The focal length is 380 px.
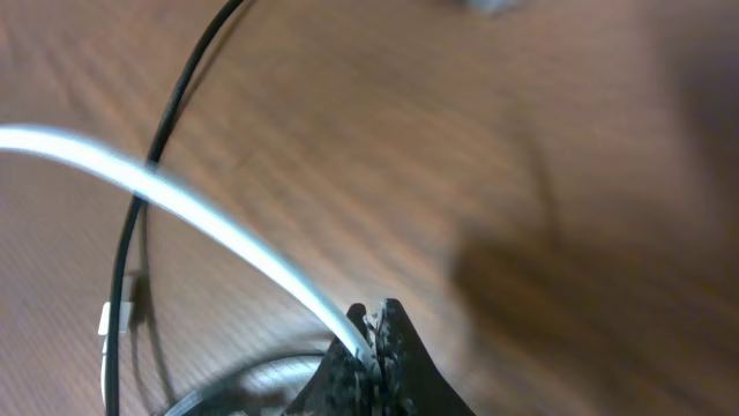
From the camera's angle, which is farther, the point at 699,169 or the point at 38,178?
the point at 38,178

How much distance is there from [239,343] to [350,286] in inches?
2.16

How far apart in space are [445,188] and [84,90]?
0.708 ft

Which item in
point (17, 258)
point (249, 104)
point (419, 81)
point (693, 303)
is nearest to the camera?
point (693, 303)

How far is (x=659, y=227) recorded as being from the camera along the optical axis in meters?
0.119

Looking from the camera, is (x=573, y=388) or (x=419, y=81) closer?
(x=573, y=388)

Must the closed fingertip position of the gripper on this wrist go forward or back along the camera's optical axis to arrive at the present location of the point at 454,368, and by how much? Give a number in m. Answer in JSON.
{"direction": "forward", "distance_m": 0.035}

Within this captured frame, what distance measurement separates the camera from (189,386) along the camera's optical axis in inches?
6.30

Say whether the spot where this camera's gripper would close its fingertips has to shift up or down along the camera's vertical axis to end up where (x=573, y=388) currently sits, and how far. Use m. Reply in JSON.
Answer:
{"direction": "down", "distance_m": 0.023}

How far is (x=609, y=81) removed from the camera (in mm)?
131

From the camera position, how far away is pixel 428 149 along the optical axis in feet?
0.481

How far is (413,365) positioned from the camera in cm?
6.7

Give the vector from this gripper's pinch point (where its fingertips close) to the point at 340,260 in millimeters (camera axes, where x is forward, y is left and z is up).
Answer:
(55, 10, 13)

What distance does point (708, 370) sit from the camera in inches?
4.28

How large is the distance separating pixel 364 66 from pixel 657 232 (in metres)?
0.124

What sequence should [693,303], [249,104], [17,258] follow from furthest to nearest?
1. [17,258]
2. [249,104]
3. [693,303]

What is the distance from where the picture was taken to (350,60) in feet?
0.540

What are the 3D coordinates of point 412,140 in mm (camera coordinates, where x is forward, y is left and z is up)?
(149, -19, 26)

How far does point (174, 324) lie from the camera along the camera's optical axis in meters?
0.168

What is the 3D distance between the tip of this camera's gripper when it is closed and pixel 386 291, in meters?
0.048

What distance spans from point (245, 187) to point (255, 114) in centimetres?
3.5

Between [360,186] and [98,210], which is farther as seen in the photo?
[98,210]

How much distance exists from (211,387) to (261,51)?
6.06 inches

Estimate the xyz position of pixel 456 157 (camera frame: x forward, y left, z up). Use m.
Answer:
(0.143, -0.035, 0.018)

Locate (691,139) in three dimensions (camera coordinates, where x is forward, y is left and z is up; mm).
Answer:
(120, -106, 22)

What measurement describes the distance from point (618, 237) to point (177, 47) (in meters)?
0.221

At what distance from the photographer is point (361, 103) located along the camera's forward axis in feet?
0.521
